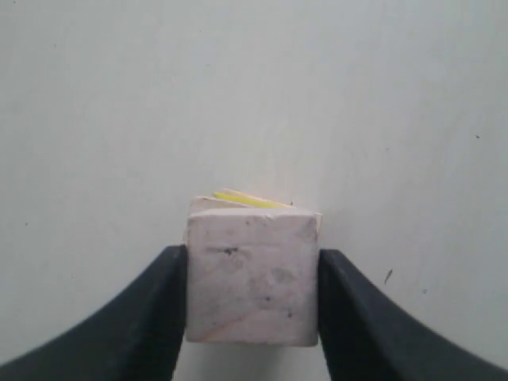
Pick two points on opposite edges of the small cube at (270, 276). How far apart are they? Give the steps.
Physical size ≈ 3.9 cm
Edges: (188, 276), (316, 277)
Apparent size = sqrt((316 - 188)^2 + (277 - 276)^2) = 128 px
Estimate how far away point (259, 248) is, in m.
0.116
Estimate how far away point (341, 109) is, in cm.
37.4
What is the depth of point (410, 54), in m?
0.372
